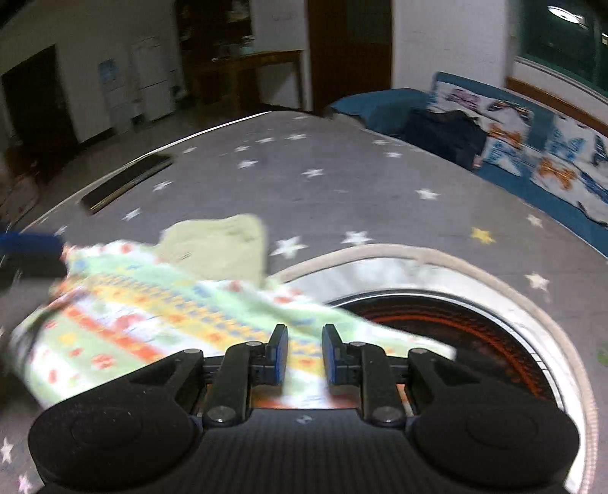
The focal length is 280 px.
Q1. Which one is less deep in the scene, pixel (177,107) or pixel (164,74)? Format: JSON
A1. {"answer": "pixel (164,74)"}

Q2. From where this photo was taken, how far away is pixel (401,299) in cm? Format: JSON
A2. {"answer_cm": 20}

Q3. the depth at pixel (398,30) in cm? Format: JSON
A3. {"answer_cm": 134}

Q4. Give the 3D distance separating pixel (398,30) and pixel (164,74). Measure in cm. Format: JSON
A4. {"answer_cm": 361}

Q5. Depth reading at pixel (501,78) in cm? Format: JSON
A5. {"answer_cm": 108}

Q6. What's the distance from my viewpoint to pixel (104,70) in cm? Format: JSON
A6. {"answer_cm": 275}

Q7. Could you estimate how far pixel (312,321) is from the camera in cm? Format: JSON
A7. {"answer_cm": 17}

